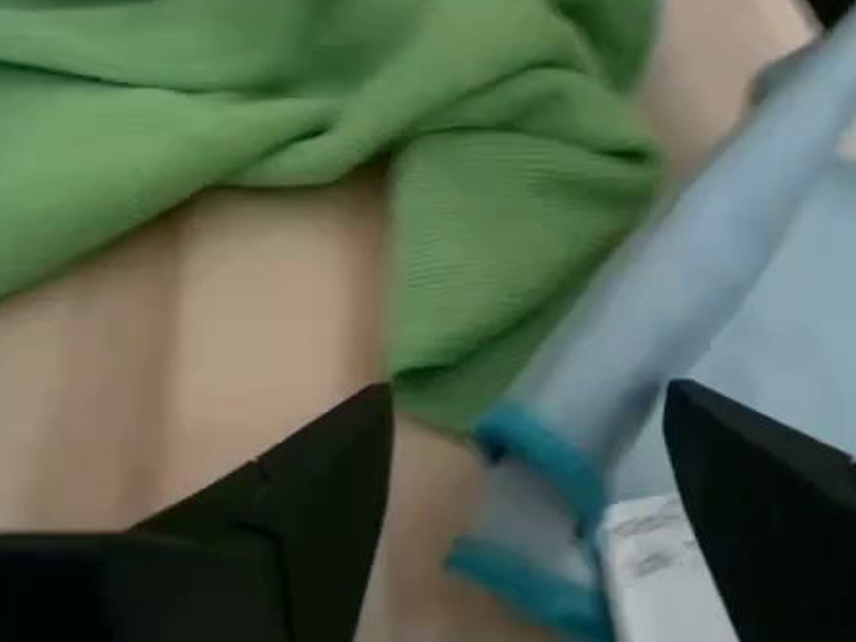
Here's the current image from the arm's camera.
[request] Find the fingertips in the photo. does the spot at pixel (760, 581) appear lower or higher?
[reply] Lower.
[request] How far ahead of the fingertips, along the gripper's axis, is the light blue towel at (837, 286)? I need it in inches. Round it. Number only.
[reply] 3
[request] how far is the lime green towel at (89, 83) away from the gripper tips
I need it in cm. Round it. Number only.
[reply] 13
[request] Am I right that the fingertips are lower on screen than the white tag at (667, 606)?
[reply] No.
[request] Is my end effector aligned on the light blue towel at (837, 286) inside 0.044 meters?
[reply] No.
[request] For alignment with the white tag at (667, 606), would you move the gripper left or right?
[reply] right
